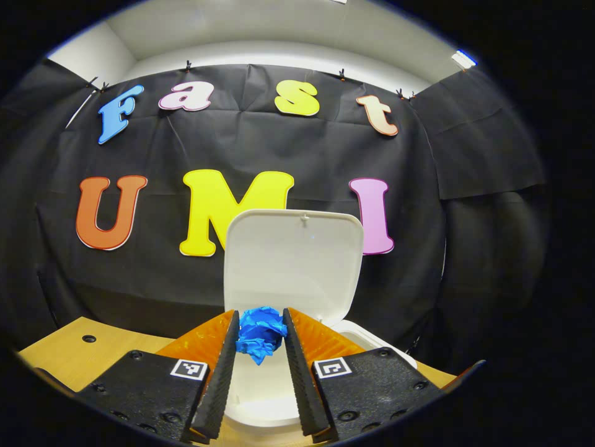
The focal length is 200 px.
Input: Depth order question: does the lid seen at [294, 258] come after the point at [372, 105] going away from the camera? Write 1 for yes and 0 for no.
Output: 0
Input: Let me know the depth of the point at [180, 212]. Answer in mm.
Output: 481 mm
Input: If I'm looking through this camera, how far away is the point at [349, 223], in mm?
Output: 244 mm
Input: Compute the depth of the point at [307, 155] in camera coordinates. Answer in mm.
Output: 633 mm
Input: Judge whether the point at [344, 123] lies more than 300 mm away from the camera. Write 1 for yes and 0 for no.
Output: 1
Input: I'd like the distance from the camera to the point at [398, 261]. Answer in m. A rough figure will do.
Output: 0.66 m
